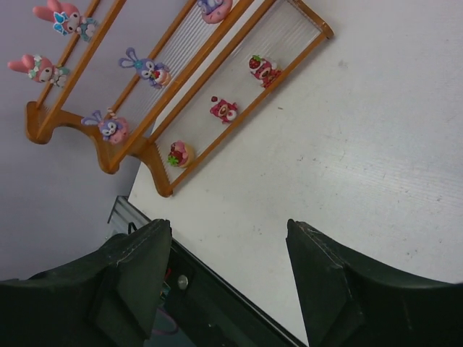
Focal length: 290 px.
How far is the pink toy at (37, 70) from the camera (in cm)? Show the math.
Real size ≈ 4.3 cm
Endpoints: (33, 80), (44, 56)
Size in the image = √((44 - 33)² + (80 - 56)²) = 26 px
Depth = focal length × real size / size in the image = 290 × 4.3 / 26 = 48.0 cm
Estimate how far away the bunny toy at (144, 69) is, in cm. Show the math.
Real size ≈ 3.7 cm
Endpoints: (140, 77), (151, 59)
Size in the image = √((151 - 140)² + (77 - 59)²) = 21 px
Depth = focal length × real size / size in the image = 290 × 3.7 / 21 = 51.1 cm
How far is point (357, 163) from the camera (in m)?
0.43
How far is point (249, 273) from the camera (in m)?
0.52
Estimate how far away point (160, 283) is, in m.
0.13
